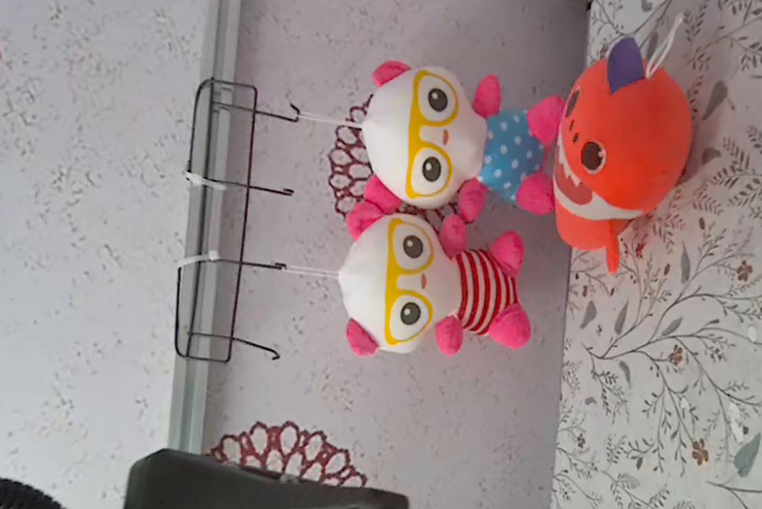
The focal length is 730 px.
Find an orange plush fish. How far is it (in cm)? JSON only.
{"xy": [624, 138], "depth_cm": 53.1}
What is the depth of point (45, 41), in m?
0.67
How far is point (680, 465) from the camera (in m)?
0.56
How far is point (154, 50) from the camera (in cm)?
69.8
